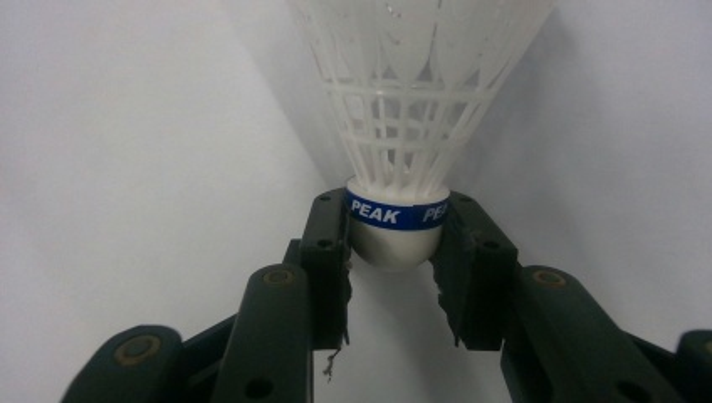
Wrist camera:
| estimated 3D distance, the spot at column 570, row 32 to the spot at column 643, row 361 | 92 mm. |
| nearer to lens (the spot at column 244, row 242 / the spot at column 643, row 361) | The spot at column 643, row 361. |
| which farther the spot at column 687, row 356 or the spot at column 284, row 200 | The spot at column 284, row 200. |
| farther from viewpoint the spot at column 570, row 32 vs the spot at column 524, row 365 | The spot at column 570, row 32. |
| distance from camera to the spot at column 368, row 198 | 71 mm. |
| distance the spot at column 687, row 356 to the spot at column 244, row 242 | 104 mm. |
